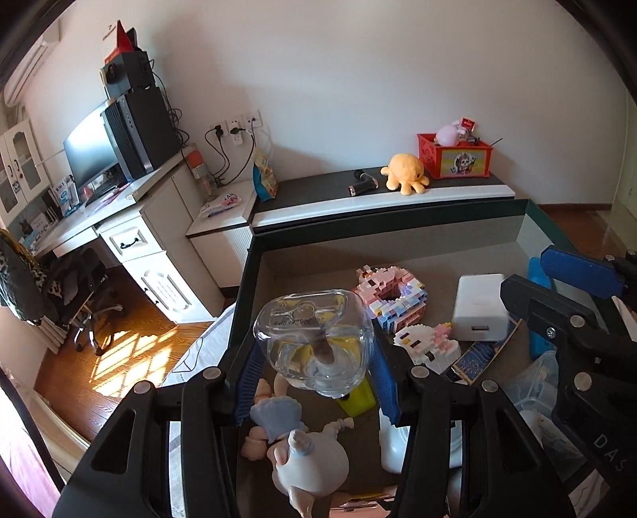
Q1. In this image, which is closer: pixel 206,222 or pixel 509,235? Format: JSON
A1. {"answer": "pixel 509,235"}

Q2. Guess how far pixel 477,247 is from the lens. Report lengths in centimetres. No need to be exact. Format: JSON
A2. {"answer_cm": 21}

Q3. Estimate the distance between the camera and pixel 118,279. Report lengths in centimetres. No need to be exact. Format: JSON
A3. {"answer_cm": 157}

